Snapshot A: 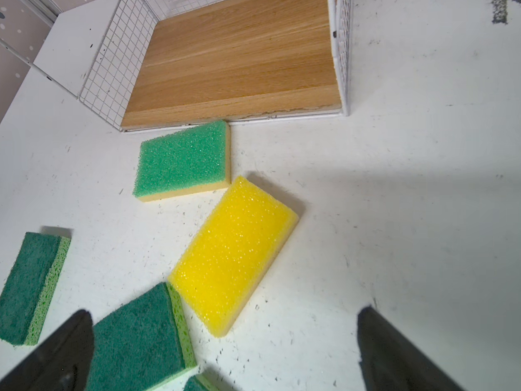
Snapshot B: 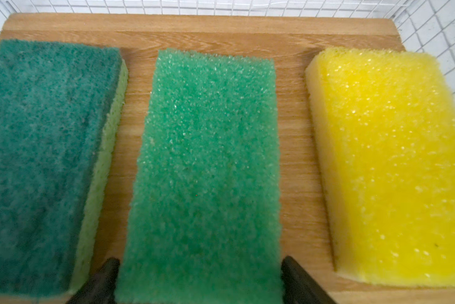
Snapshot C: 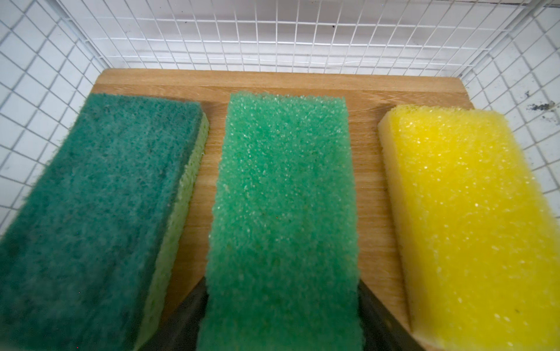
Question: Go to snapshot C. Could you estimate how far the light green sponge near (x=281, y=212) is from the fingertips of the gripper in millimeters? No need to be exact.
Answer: Looks like 33 mm.

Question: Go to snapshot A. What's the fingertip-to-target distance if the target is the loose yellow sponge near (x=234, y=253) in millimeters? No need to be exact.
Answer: roughly 152 mm

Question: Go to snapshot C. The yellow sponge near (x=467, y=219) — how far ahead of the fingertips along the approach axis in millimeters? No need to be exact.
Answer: 12 mm from the fingertips.

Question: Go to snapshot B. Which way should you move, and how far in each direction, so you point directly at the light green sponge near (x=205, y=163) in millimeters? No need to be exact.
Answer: Correction is 4 mm to the right and 35 mm up.

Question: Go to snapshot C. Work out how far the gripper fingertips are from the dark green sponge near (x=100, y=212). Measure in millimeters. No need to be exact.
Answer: Around 89 mm to the dark green sponge near (x=100, y=212).

